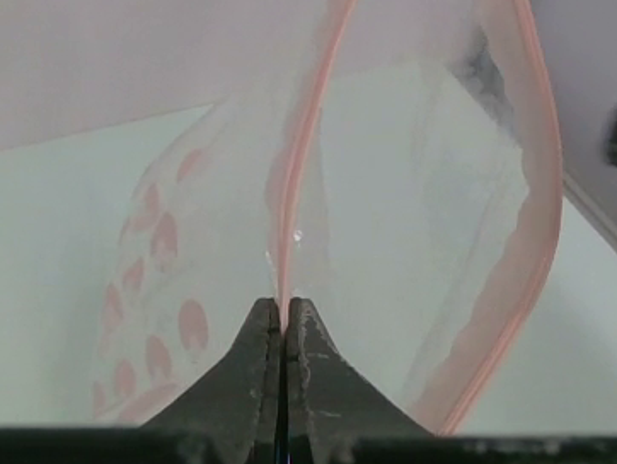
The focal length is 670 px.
[INFO] which farther the zip-top bag near 423,198 vs the point at 573,115: The point at 573,115.
[INFO] measured depth of the point at 462,248: 22.5 in.
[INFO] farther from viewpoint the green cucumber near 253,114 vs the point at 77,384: Not in frame.
